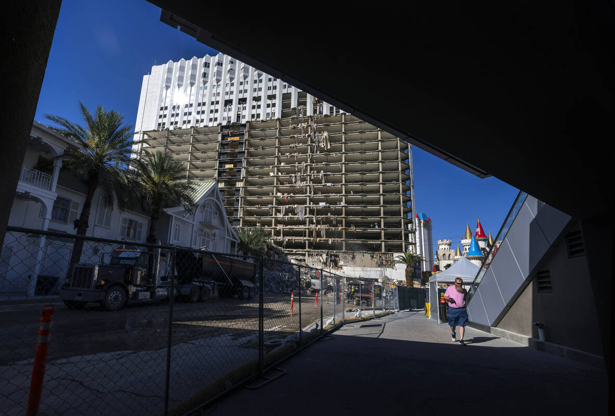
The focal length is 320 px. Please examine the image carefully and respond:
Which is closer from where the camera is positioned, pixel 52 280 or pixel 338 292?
pixel 52 280

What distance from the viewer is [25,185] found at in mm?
17264

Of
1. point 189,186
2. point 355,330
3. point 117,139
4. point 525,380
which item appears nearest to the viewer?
point 525,380

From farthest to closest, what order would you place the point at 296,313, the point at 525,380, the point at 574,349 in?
the point at 296,313
the point at 574,349
the point at 525,380

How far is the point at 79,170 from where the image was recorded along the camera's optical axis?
1885cm

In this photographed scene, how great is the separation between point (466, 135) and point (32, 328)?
475 inches

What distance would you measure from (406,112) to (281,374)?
14.6 feet

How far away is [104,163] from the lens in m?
19.7

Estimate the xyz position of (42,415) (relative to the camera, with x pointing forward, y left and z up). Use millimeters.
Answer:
(3831, 3119, -2447)

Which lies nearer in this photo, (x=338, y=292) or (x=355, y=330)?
(x=355, y=330)

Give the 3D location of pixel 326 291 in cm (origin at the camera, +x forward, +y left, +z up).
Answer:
(3335, -197, -857)

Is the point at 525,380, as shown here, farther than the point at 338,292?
No

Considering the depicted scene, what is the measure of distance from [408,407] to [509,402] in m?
1.49

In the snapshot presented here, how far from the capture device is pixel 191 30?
12.9ft

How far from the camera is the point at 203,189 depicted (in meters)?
33.5

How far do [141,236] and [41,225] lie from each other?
815 cm

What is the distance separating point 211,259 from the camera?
20500 mm

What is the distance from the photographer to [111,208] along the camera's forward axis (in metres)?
21.1

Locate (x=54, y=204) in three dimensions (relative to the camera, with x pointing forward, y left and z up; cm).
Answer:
(2058, 1604, 22)

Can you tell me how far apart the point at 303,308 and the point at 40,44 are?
17.1 meters

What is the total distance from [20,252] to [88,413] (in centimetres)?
1561

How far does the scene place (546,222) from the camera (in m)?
7.66

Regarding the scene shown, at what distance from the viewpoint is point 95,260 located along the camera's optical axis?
18.8 meters
